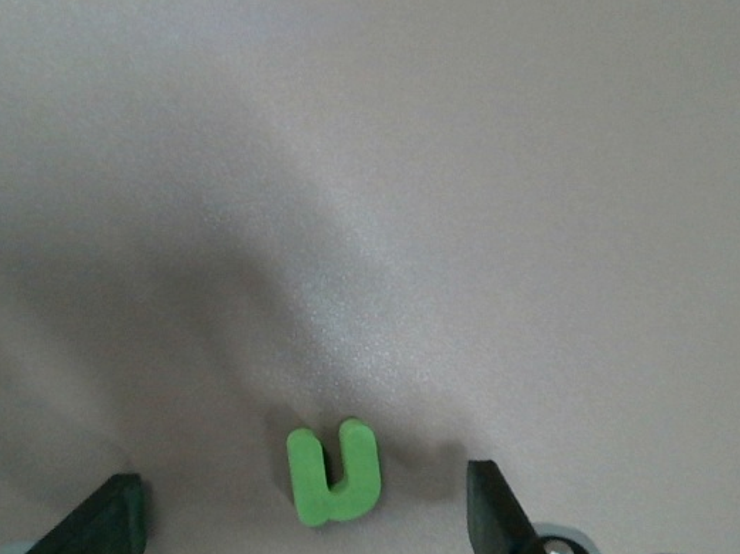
Q: Find the real distance, not the image one, between the surface at [507, 239] and the surface at [530, 304]. Measure in millimetres. Answer in JSON.
A: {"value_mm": 21}
Q: Which is nearer in depth, the surface at [530, 304] or the surface at [80, 131]? Answer in JSON.
A: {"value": "surface at [80, 131]"}
Q: depth from camera for the surface at [200, 78]
Measure in millimetres. Answer in JSON.
A: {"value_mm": 143}
Q: Of the two, the surface at [507, 239] and the surface at [154, 104], which one is farther back? Answer in JSON.
A: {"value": "surface at [507, 239]"}
